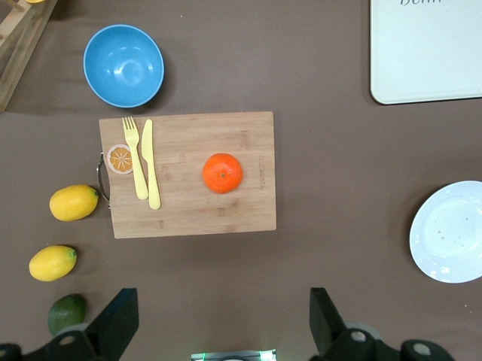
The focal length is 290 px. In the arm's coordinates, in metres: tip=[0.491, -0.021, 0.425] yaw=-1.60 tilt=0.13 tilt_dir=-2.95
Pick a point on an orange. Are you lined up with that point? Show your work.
Orange: at (222, 171)
Going straight down, the gripper lands at: (231, 175)
Error right in the image: about -0.016 m
Error up in the image: about 0.008 m
Image right, in the arm's axes = (cos(yaw), sin(yaw)) = (cos(-1.60), sin(-1.60)) = (-0.029, -1.000)
Image up, in the arm's axes = (-sin(yaw), cos(yaw)) = (1.000, -0.029)
Move = error right * image right + error up * image up = -0.016 * (-0.029, -1.000) + 0.008 * (1.000, -0.029) = (0.008, 0.016) m
Goal = tip + move = (0.491, -0.021) + (0.008, 0.016) = (0.499, -0.005) m
Length of the move = sqrt(0.008^2 + 0.016^2) = 0.018 m
Lined up (within 0.02 m)? 0.018 < 0.02, so yes
